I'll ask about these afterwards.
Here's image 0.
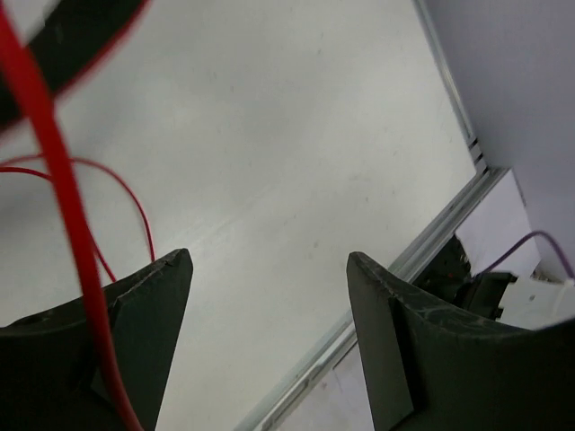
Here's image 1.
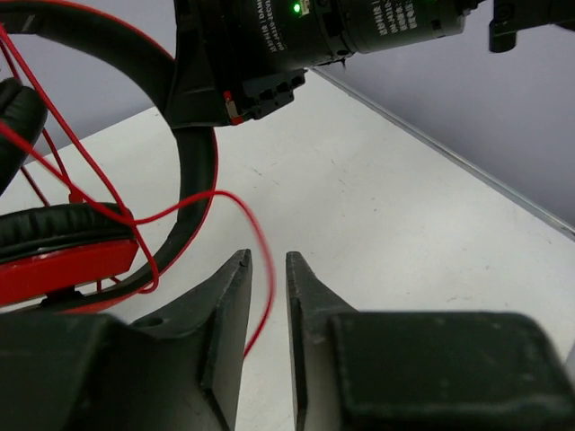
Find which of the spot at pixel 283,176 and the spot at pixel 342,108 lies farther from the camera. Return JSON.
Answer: {"result": "spot at pixel 342,108"}
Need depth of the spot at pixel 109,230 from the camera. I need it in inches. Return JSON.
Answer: {"result_in": 7.0}
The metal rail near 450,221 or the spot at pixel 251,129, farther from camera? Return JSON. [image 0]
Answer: {"result": "metal rail near 450,221"}
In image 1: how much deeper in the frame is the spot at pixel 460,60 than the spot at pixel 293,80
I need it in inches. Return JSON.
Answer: {"result_in": 13.4}
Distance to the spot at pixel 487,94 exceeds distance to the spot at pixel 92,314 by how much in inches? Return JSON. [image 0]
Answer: {"result_in": 19.5}
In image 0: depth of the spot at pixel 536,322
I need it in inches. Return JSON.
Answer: {"result_in": 14.2}
